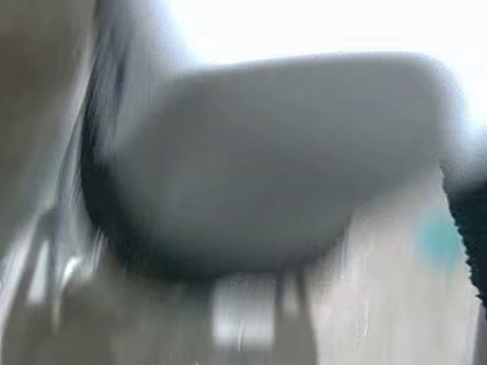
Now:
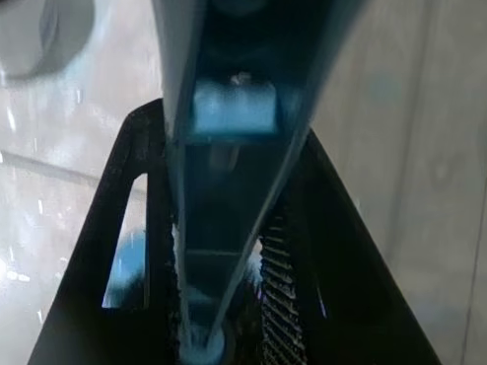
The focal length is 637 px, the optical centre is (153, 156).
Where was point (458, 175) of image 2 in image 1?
out of view
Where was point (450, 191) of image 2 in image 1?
out of view
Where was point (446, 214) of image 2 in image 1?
out of view
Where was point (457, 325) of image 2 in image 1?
out of view
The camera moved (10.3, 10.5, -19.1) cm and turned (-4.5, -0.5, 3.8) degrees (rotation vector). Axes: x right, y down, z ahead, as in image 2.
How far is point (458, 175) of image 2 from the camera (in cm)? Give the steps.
Same point in image 1: out of view, so can't triangulate
Depth ≈ 49.1 cm
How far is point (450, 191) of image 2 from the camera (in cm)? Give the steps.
Same point in image 1: out of view, so can't triangulate
Depth ≈ 48.7 cm
